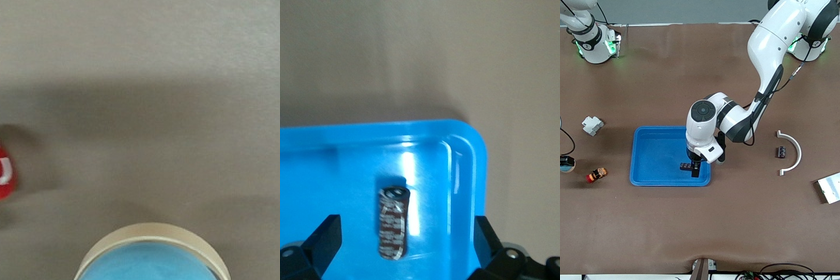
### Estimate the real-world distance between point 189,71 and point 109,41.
Around 4.0 centimeters.

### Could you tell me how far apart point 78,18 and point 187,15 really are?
Around 5.1 centimeters.

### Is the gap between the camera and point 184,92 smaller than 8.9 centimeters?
No.

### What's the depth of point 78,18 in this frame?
Around 20.0 centimeters.

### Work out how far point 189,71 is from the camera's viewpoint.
Around 19.6 centimeters.

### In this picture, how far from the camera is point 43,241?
Around 22.0 centimeters.

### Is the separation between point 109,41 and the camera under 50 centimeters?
Yes.

